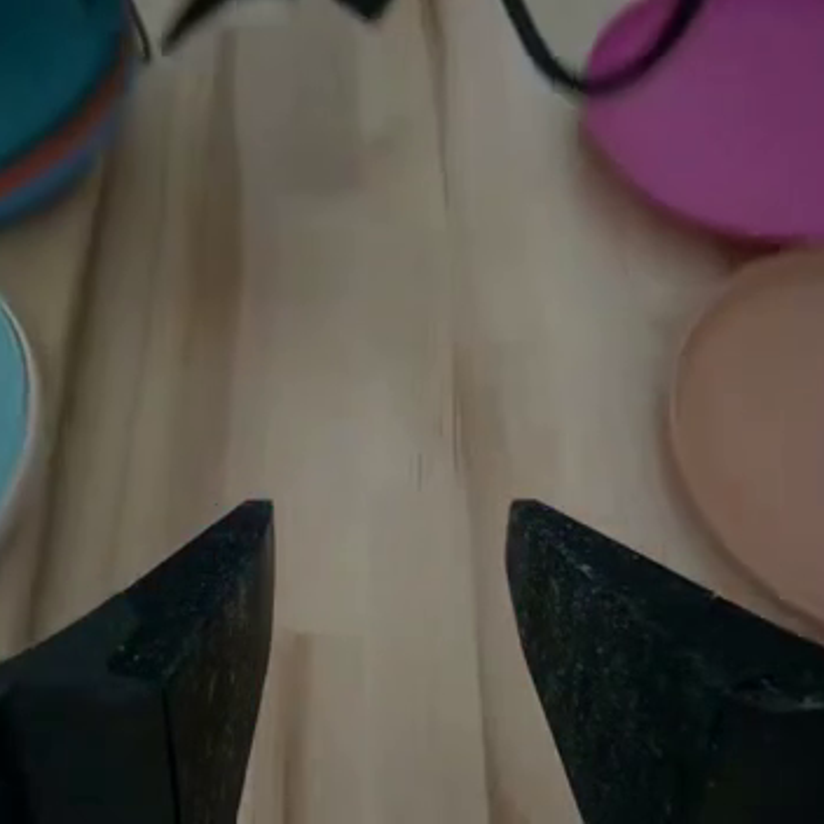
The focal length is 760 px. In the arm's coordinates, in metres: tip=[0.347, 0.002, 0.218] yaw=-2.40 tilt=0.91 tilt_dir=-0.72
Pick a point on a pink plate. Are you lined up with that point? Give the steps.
Pink plate: pixel (806, 129)
Going straight down, the gripper lands at: (444, 749)
Offset right in the image ≈ 0.218 m
Offset up in the image ≈ 0.301 m
Image right, in the arm's axes = (cos(yaw), sin(yaw)) = (cos(-2.40), sin(-2.40)) = (-0.737, -0.675)
Image up, in the arm's axes = (-sin(yaw), cos(yaw)) = (0.675, -0.737)
Move = offset right × image right + offset up × image up = 0.218 × (-0.737, -0.675) + 0.301 × (0.675, -0.737) = (0.043, -0.369) m
New position = tip + move = (0.347, 0.002) + (0.043, -0.369) = (0.390, -0.367) m
Distance to move = √(0.043² + (-0.369)²) = 0.371 m
Lined up (within 0.02 m)? 0.371 ≥ 0.02, so no
